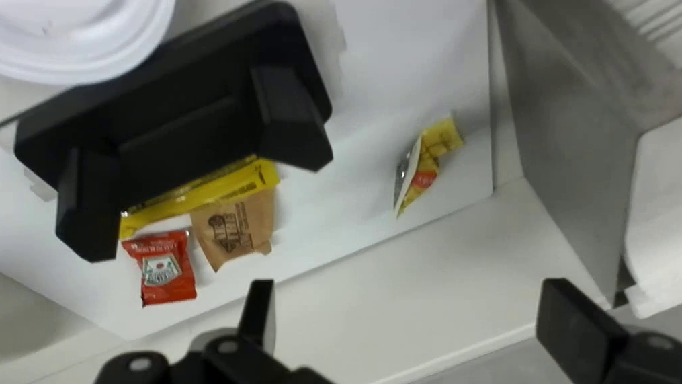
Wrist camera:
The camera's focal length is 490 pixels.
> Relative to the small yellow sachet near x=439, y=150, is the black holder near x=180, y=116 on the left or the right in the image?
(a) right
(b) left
(b)
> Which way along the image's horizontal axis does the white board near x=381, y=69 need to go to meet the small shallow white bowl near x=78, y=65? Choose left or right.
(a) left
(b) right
(a)
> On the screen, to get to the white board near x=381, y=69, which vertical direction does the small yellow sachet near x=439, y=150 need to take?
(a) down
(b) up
(b)
